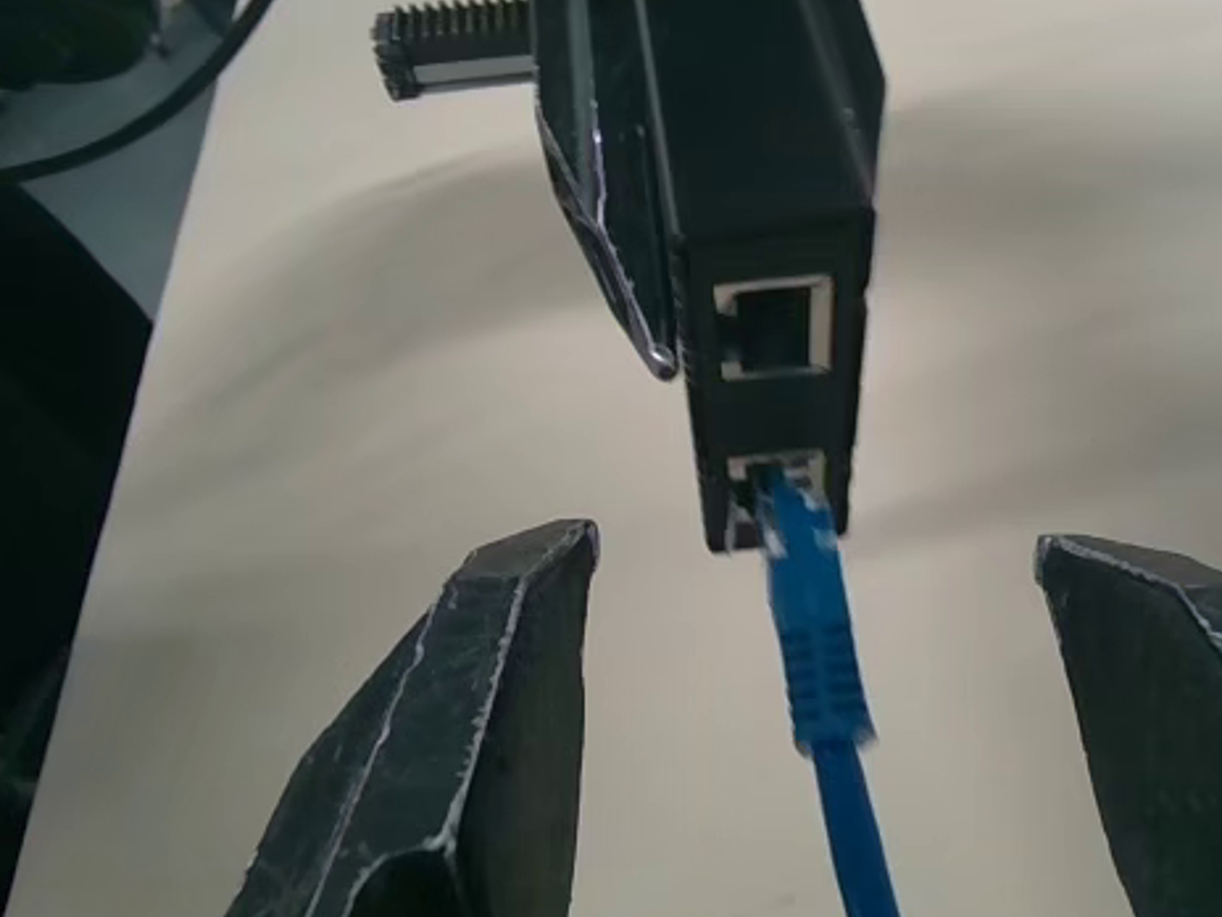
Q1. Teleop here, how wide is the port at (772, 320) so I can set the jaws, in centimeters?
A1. about 1.2 cm

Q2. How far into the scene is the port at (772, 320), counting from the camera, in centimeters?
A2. about 10.8 cm

